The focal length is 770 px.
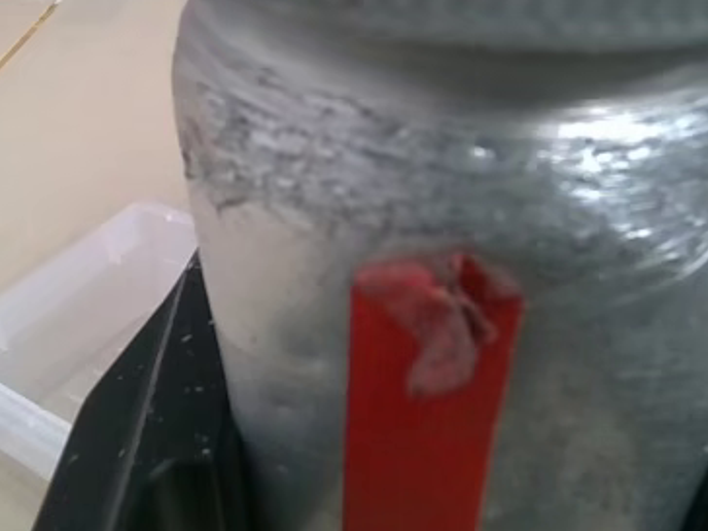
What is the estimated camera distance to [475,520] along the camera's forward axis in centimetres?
6.0

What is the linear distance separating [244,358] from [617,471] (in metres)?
0.030

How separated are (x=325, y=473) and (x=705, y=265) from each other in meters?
0.032

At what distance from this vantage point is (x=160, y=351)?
6.9cm

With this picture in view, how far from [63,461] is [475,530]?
3.3 cm

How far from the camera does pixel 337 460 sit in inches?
2.35

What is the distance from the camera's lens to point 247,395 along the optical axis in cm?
6.2

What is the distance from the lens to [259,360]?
0.059 metres

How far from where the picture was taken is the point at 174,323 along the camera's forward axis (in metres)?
0.071

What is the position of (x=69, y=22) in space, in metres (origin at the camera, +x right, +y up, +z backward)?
(-0.216, 0.185, -0.564)

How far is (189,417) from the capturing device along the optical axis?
63 millimetres

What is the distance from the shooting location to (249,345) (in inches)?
2.33

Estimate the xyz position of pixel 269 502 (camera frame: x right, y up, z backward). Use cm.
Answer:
(-0.7, -2.0, -6.6)
